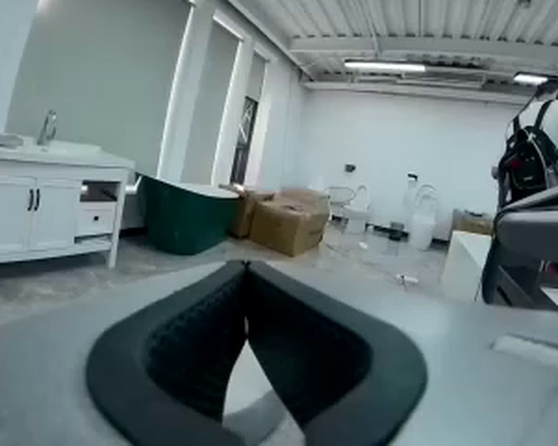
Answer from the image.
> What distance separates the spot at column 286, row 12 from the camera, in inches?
roughly 105.5 inches
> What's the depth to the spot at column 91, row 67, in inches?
roughly 61.7 inches
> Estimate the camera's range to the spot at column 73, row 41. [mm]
roughly 1356 millimeters
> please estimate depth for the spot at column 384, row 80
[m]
roughly 4.070 meters
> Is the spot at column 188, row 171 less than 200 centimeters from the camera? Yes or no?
no
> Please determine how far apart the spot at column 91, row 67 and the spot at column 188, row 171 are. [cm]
roughly 153.0 centimeters
